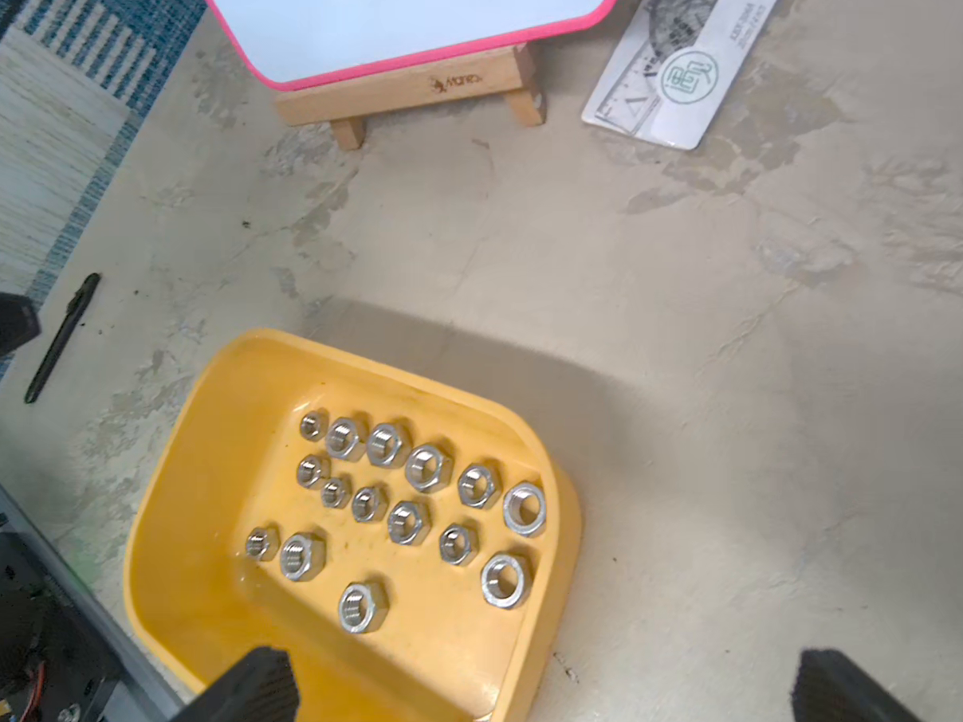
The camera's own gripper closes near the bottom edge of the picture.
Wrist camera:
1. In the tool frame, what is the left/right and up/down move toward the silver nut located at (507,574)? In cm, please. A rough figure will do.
The gripper should go 2 centimeters left and 12 centimeters down.
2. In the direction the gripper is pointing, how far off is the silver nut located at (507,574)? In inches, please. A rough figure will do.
6 inches from the fingertips.
